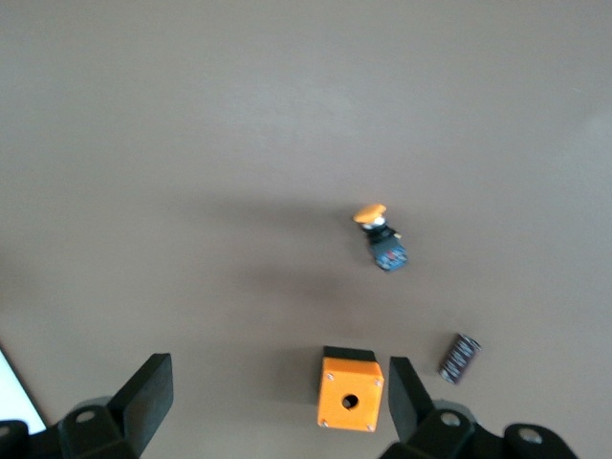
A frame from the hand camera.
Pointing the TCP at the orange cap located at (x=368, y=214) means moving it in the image up.
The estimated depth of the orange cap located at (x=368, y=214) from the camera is 443 mm.
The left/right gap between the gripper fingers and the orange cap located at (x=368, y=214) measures 85 mm right.
